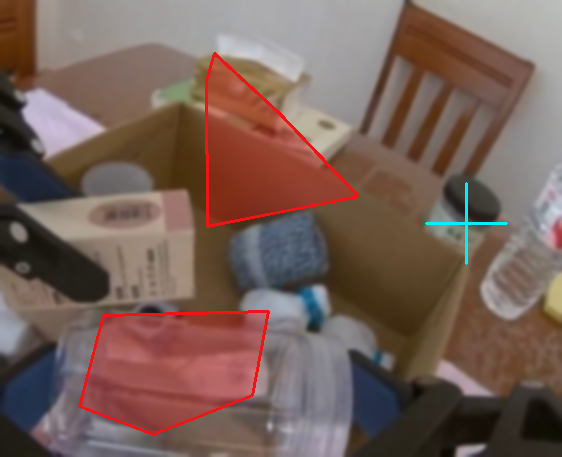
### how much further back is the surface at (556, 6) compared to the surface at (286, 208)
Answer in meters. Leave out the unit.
0.54

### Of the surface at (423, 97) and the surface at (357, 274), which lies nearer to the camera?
surface at (357, 274)

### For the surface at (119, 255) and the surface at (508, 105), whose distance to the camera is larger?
surface at (508, 105)

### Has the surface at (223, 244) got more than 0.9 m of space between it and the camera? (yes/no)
No

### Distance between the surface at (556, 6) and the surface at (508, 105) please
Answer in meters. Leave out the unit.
0.31

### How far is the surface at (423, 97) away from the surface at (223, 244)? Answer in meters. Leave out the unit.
0.99

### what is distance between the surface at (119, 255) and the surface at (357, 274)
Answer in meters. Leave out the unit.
0.27

